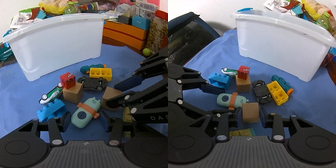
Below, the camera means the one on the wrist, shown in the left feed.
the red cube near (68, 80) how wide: 1.1 inches
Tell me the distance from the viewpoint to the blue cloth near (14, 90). 8.2 inches
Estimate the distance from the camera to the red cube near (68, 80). 6.3 inches
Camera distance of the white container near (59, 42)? 7.8 inches
